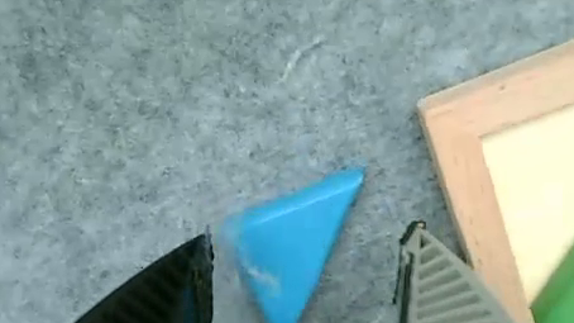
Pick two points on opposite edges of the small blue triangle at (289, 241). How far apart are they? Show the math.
Actual size: about 2.4 cm
Opposite edges: (234, 216), (327, 258)
Size in the image = sqrt((327 - 234)^2 + (258 - 216)^2) = 102 px
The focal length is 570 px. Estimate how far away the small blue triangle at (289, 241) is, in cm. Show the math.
Distance from the camera = focal length * actual size / size in the image = 570 * 2.4 / 102 = 13.4 cm
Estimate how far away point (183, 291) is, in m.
0.111
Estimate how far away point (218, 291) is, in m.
0.146
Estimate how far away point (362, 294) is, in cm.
14.4
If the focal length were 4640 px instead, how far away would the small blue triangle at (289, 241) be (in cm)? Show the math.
Distance from the camera = focal length * actual size / size in the image = 4640 * 2.4 / 102 = 109.2 cm
